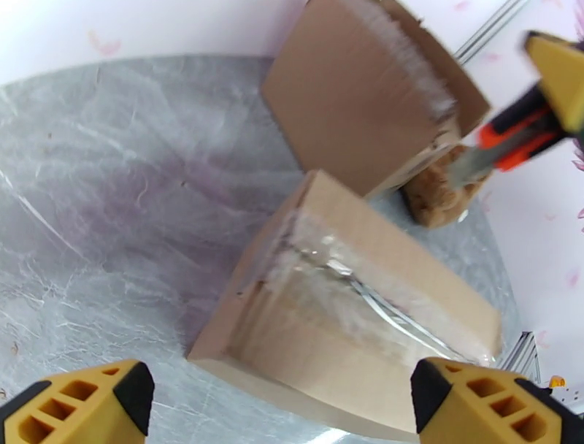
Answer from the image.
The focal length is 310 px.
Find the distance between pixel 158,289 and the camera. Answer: 27.9 centimeters
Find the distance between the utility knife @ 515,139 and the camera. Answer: 11.4 centimeters
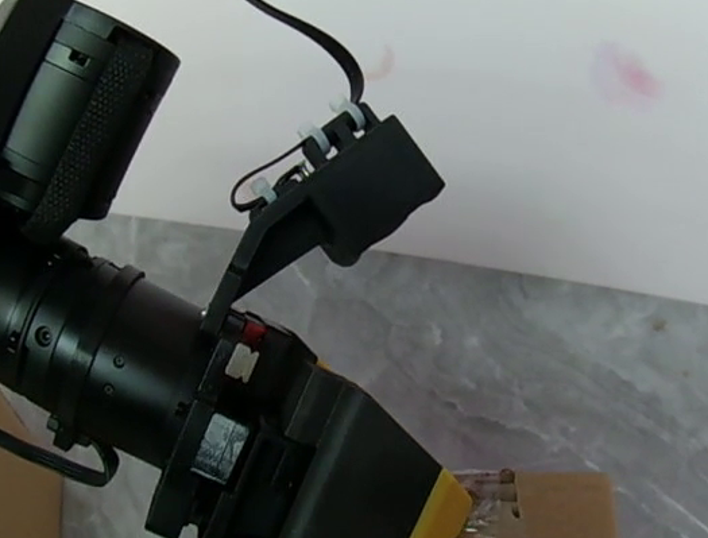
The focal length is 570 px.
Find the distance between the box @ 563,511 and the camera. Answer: 17.1 centimeters
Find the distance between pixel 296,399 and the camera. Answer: 15.0 centimeters
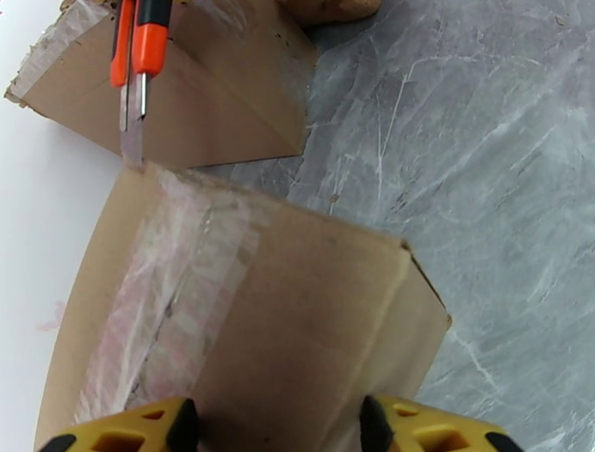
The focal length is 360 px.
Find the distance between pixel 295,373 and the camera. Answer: 8.4 centimeters
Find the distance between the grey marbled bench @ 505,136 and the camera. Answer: 22.6 centimeters
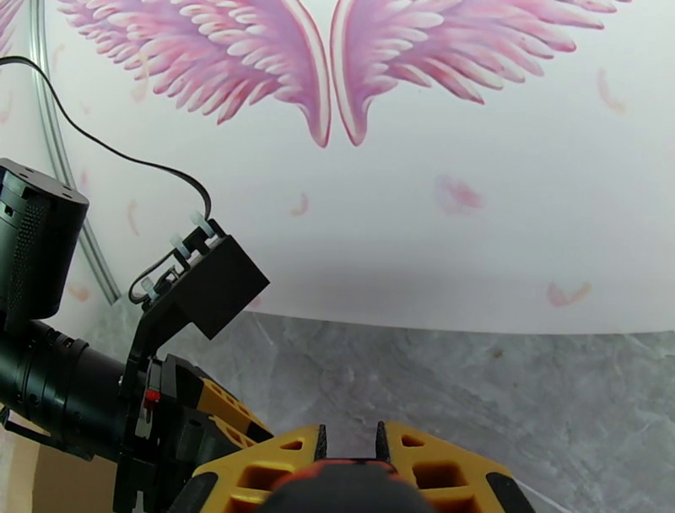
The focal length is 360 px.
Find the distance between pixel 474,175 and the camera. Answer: 37.1 centimeters
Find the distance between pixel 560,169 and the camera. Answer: 33.3 centimeters
